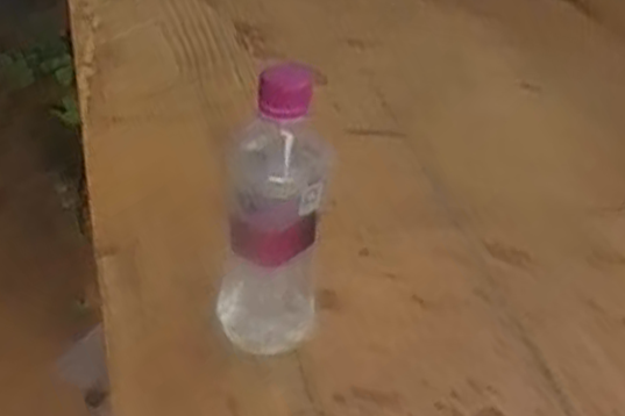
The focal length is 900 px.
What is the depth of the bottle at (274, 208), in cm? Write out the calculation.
Endpoints: (287, 62), (262, 354)
Physical size ~ 18.5 cm
Size in the image = sqrt((287 - 262)**2 + (354 - 62)**2) = 293 px
Depth = focal length * physical size / size in the image = 900 * 18.5 / 293 = 56.8 cm
